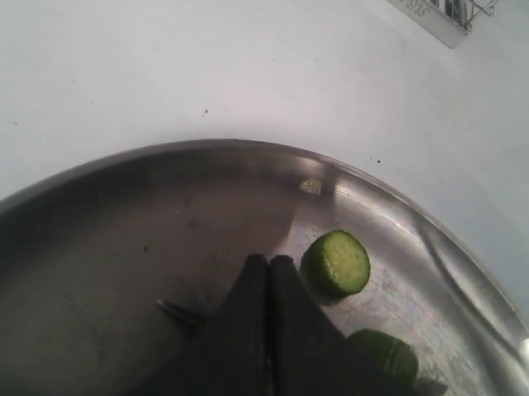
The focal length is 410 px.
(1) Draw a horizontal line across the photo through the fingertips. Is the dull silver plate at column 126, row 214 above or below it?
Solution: Above
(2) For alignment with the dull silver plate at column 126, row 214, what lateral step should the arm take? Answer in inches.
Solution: Left 1.7 inches
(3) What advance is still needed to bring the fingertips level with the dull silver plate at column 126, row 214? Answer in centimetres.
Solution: 1.3 centimetres
